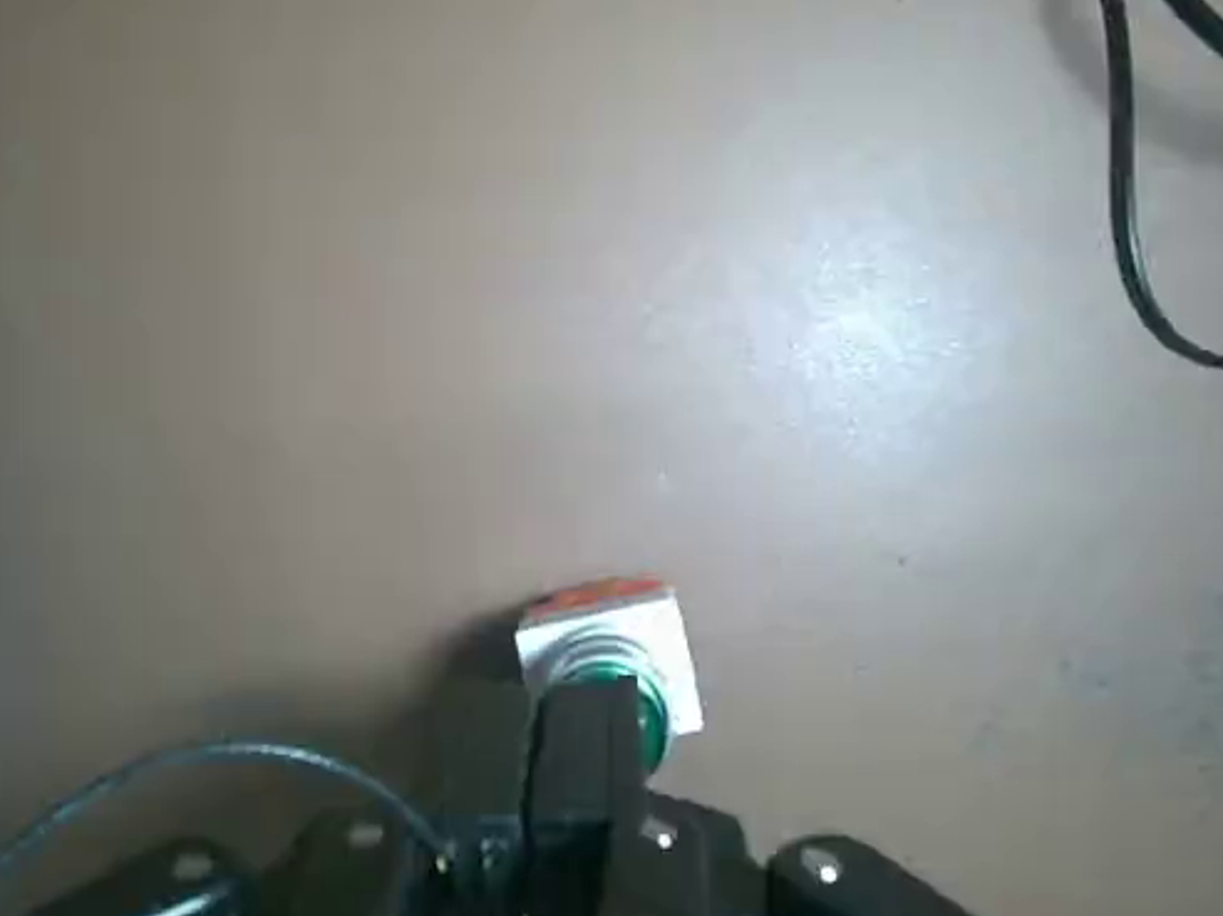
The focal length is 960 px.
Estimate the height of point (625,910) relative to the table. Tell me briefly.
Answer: Its height is 0.168m.
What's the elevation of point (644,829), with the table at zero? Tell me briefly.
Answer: Its height is 0.152m.
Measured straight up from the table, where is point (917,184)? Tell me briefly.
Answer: It's 0.000m up.
